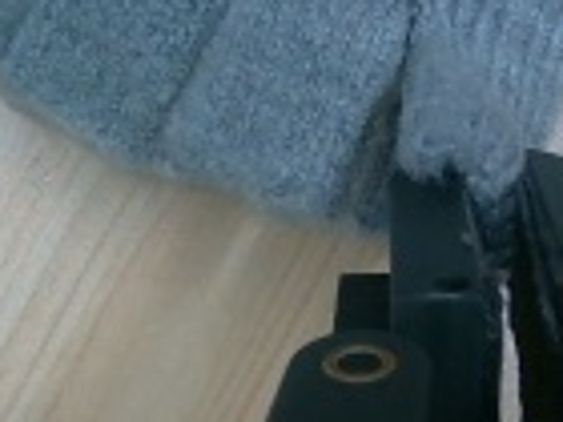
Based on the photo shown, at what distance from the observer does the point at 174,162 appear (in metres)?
0.127

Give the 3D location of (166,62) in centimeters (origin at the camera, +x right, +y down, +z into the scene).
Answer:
(-1.5, -2.0, 12.6)

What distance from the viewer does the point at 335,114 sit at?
0.373 feet

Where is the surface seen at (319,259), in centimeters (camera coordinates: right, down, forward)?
(0.6, 0.7, 13.5)

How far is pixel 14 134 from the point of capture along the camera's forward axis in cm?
13.4

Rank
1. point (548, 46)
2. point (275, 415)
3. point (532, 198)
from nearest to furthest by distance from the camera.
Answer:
point (275, 415)
point (532, 198)
point (548, 46)

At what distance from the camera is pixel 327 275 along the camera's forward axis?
0.134 m

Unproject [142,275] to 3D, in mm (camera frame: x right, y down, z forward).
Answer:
(-20, 10, 134)

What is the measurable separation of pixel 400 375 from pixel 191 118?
6.1cm

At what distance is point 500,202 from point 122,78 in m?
0.056

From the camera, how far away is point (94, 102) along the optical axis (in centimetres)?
12.7

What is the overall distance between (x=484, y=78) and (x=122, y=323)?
64 mm

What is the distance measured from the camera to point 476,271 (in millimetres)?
85

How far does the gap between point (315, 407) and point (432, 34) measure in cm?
6.3

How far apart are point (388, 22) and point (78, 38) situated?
0.042m

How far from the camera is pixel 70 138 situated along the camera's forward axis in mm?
134

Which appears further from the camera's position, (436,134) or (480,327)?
(436,134)

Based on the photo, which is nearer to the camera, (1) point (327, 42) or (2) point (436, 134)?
(2) point (436, 134)

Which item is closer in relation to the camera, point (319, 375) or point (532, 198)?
point (319, 375)

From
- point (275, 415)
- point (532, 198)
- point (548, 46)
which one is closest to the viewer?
point (275, 415)

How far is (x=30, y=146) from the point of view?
0.441ft

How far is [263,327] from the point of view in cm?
13.5
